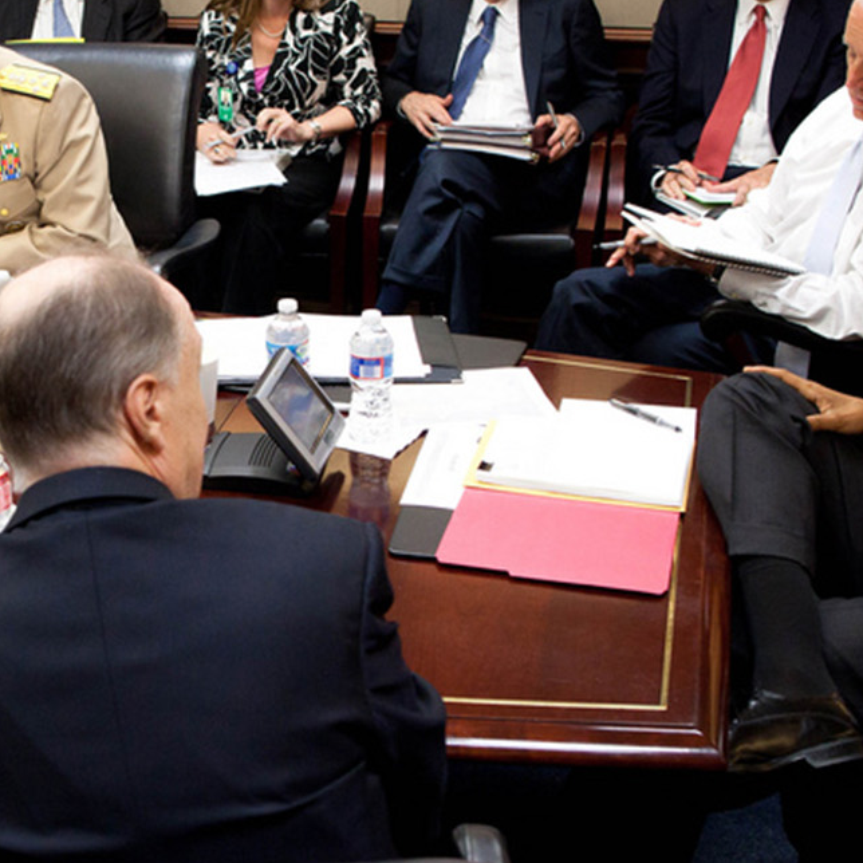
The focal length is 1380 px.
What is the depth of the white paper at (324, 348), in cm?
233.2
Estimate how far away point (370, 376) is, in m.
2.066
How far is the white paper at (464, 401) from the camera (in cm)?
216.2
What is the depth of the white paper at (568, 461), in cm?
197.3
